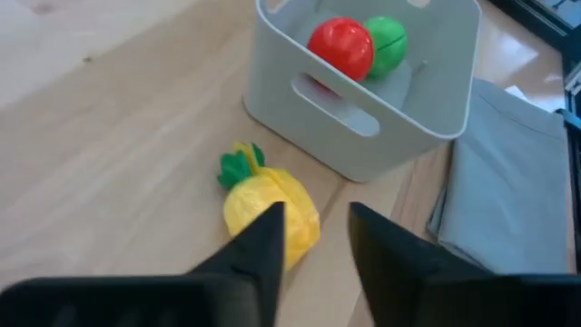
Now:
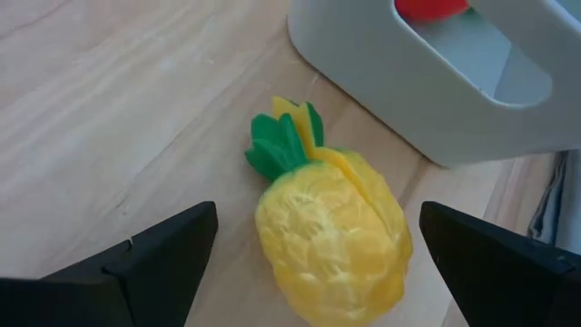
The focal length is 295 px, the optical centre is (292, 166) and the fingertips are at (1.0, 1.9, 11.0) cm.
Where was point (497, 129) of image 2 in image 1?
[369, 150]
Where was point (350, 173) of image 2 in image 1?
[275, 177]
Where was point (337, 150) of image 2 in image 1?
[271, 168]
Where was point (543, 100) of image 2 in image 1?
[379, 130]
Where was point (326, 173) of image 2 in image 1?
[262, 179]
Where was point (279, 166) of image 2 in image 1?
[236, 180]
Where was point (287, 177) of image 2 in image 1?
[239, 183]
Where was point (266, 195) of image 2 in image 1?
[228, 196]
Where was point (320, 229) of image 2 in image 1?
[257, 207]
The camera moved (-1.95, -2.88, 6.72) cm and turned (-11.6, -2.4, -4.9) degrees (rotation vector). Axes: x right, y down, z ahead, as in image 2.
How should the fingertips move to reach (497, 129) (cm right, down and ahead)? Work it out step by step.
Match in image 1: (369, 150)
Lens distortion: small
Without the rotation = (369, 150) rotated by (11.6, 2.4, 4.9) degrees = (389, 96)
Parallax in x = 389 - 497 = -108 px
Pixels from centre = 389 - 292 = 97 px
Depth = (focal length * move right - pixels from centre * move ahead) / parallax = (295 * (-1.95) - 97 * 6.72) / (-108) = (-575.25 - 651.84) / (-108) = -1227.09 / (-108) = 11.4 cm
Right of the camera = (x - centre x) * depth / focal length = (497 - 292) * 11.4 / 295 = 7.9 cm
Down from the camera = (y - centre y) * depth / focal length = (129 - 166) * 11.4 / 295 = -1.4 cm
Offset = (right, down, depth) - fingertips = (7.9, -1.4, 11.4) - (1.0, 1.9, 11.0) = (6.9, -3.3, 0.4) cm
Between the fingers? no
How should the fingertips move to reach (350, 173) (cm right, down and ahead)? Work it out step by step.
Match in image 1: (275, 177)
Lens distortion: small
Without the rotation = (275, 177) rotated by (11.6, 2.4, 4.9) degrees = (289, 116)
Parallax in x = 289 - 350 = -61 px
Pixels from centre = 289 - 292 = -3 px
Depth = (focal length * move right - pixels from centre * move ahead) / parallax = (295 * (-1.95) - (-3) * 6.72) / (-61) = (-575.25 - (-20.16)) / (-61) = -555.09 / (-61) = 9.1 cm
Right of the camera = (x - centre x) * depth / focal length = (350 - 292) * 9.1 / 295 = 1.8 cm
Down from the camera = (y - centre y) * depth / focal length = (173 - 166) * 9.1 / 295 = 0.2 cm
Offset = (right, down, depth) - fingertips = (1.8, 0.2, 9.1) - (1.0, 1.9, 11.0) = (0.8, -1.7, -1.9) cm
Between the fingers? no
